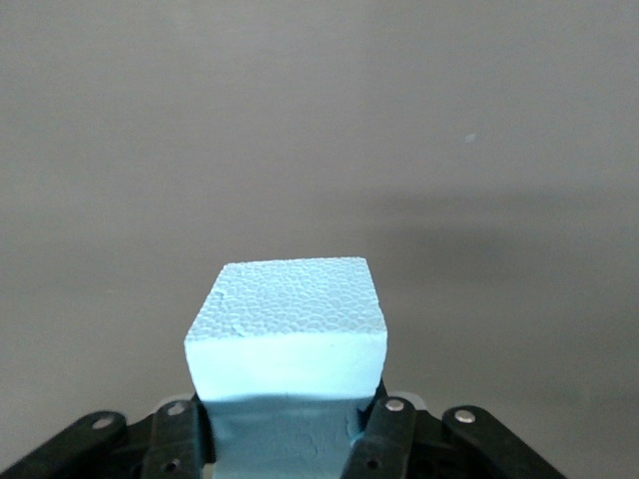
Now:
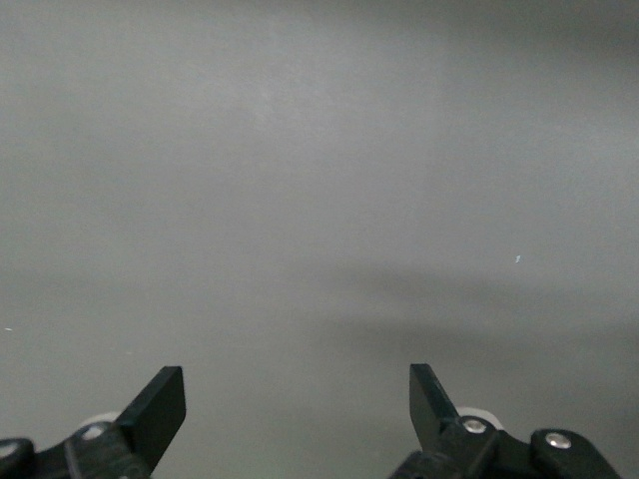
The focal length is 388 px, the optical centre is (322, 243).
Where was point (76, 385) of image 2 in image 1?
[69, 329]
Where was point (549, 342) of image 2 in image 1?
[510, 217]
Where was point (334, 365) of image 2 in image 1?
hidden
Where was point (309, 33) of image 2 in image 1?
out of view
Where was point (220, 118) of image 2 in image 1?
[138, 33]
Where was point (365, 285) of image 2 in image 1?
[322, 189]
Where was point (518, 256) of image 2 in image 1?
[470, 135]
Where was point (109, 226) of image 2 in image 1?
[56, 170]
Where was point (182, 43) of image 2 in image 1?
out of view
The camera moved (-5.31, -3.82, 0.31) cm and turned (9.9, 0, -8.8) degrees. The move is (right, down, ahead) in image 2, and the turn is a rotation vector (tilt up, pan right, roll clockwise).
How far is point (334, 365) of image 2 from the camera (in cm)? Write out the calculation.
In image 1: hidden, so can't triangulate
Depth by eye ≈ 53.5 cm
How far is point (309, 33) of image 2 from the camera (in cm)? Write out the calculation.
In image 1: out of view, so can't triangulate
Depth by eye ≈ 45.9 cm
